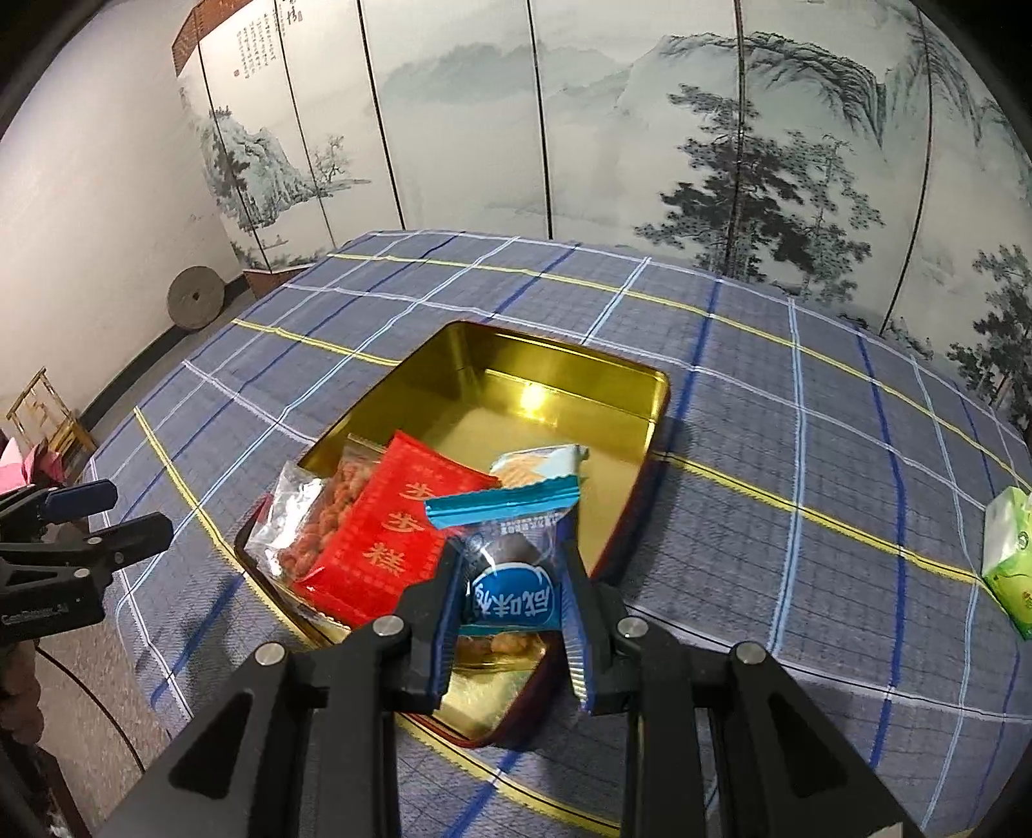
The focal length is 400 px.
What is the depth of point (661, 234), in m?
0.821
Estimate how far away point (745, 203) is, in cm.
64.2
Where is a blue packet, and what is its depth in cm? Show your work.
Location: (510, 539)
Edges: (500, 488), (525, 631)
Size in pixels = sqrt((525 - 500)^2 + (631 - 488)^2) = 145 px
True size ≈ 4.0 cm
Distance from the camera = focal length * true size / size in pixels = 400 * 4.0 / 145 = 11.0 cm
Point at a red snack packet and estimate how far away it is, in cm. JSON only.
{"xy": [388, 548], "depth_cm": 16.0}
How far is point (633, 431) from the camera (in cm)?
26.9
